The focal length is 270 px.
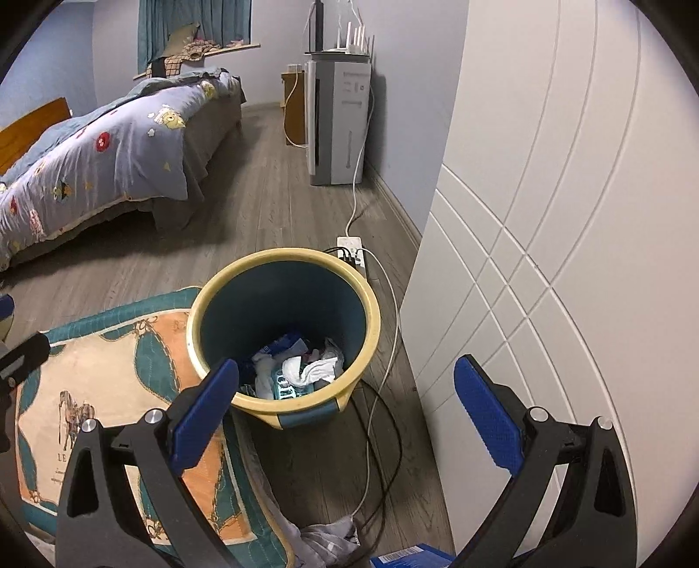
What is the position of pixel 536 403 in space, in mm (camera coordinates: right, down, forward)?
(190, 117, 199)

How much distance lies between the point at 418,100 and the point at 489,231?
0.60 m

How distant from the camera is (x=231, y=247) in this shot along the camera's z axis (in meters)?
0.83

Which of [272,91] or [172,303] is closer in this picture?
[172,303]

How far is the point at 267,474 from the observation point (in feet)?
1.30

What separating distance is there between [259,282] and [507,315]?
0.36 metres

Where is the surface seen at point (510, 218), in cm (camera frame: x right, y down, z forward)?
(17.2, -7.1, 23.8)

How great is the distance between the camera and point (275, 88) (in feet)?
8.12

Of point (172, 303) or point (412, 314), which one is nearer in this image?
point (172, 303)

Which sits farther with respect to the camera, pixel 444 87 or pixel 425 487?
pixel 444 87

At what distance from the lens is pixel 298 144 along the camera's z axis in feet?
5.07

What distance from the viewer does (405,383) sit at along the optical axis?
0.55 meters

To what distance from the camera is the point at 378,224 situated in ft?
3.11

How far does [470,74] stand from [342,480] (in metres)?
0.67

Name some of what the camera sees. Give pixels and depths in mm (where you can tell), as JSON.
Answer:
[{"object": "patterned cushion", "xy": [109, 394]}, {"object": "white wardrobe", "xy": [567, 219], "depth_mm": 163}, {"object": "power strip", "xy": [351, 249]}, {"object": "round bin", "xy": [371, 315], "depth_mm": 343}]

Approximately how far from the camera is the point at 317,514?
13.84 inches

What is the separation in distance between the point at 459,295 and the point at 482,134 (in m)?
0.22

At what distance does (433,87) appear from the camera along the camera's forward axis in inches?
21.36
